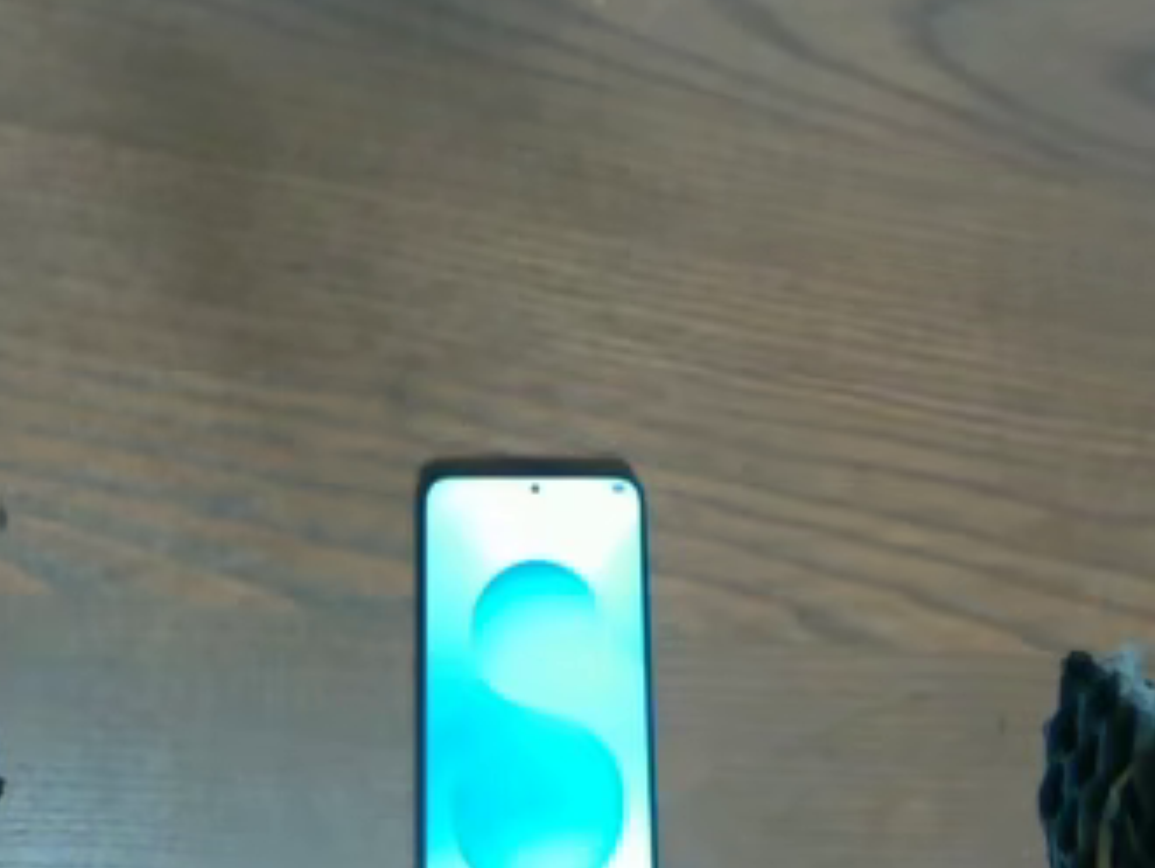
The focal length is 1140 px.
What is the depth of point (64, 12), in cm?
36.8
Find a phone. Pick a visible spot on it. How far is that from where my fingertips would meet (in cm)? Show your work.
Where the fingertips would meet: at (516, 732), depth: about 9.5 cm
Phone: at (537, 743), depth: about 35.0 cm
Ahead = object depth - fingertip depth = 35.0 - 9.5 = 25.5 cm
Right of the fingertips: about 0.4 cm
Down from the fingertips: about 9.4 cm
Distance = sqrt(ahead^2 + right^2 + down^2) = sqrt(25.5^2 + 0.4^2 + 9.4^2) = 27.2 cm
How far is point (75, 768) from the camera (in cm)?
32.2
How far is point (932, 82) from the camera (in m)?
0.458
